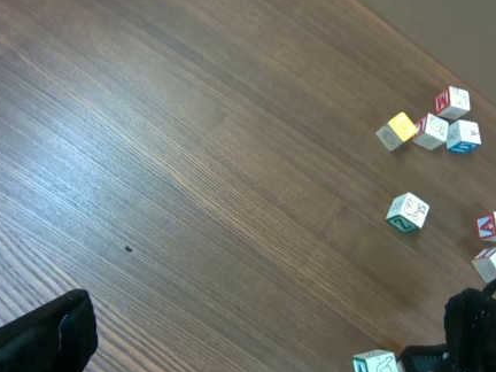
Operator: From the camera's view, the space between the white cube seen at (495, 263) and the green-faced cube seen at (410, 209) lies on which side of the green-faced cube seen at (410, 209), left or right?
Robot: Right
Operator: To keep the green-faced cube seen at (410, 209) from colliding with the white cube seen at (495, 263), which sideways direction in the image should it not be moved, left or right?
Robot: Right
